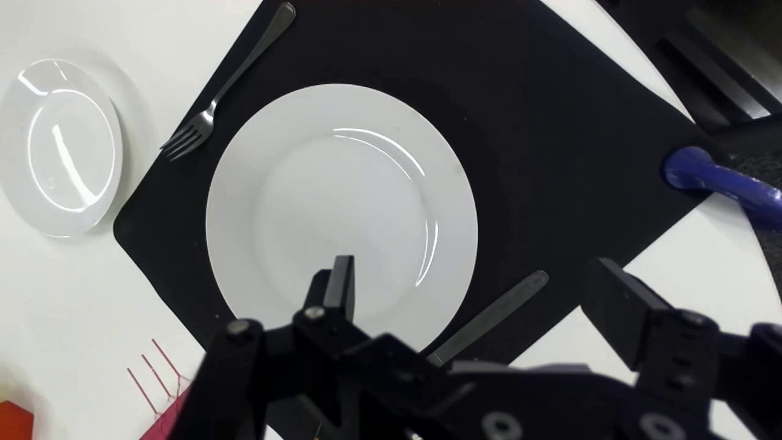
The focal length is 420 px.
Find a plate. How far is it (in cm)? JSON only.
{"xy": [343, 201], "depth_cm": 36.3}
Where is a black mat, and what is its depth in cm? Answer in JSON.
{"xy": [519, 122], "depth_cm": 32.5}
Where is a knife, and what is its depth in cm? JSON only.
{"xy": [489, 317], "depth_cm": 33.9}
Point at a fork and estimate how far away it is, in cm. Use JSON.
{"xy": [233, 80], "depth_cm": 38.7}
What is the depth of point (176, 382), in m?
0.442
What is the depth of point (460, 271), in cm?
32.6
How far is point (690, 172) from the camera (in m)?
0.287
